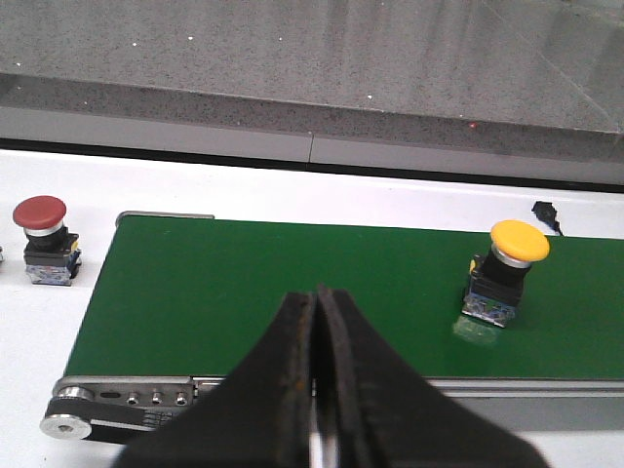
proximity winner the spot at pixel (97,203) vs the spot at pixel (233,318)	the spot at pixel (233,318)
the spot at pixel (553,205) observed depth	62.9 cm
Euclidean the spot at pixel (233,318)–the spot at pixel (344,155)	32.4 cm
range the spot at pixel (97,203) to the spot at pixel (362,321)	48.7 cm
